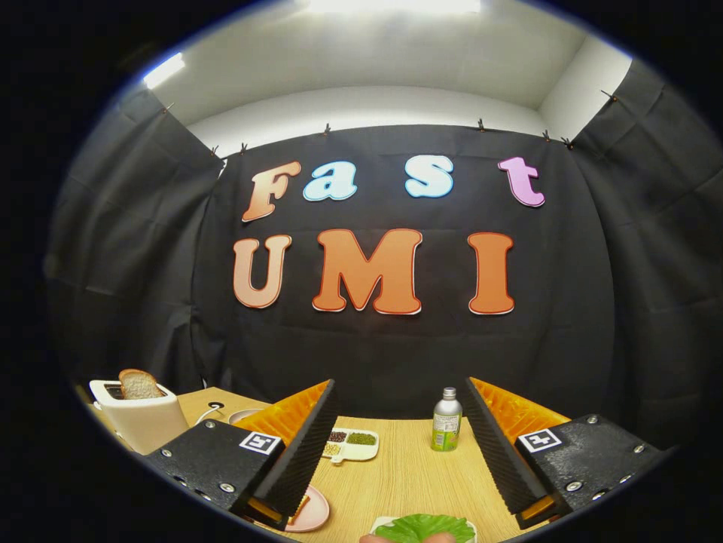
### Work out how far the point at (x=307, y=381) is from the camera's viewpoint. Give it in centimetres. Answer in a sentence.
The camera is 80.5 cm from the point at (x=307, y=381).

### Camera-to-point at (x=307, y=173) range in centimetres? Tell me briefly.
Depth: 108.5 cm.

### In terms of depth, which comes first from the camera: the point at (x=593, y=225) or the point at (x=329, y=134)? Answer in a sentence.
The point at (x=593, y=225) is nearer the lens.

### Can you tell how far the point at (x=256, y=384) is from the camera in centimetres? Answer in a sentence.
I'd say 87.2 cm.

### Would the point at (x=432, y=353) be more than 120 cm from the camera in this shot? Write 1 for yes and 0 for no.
0

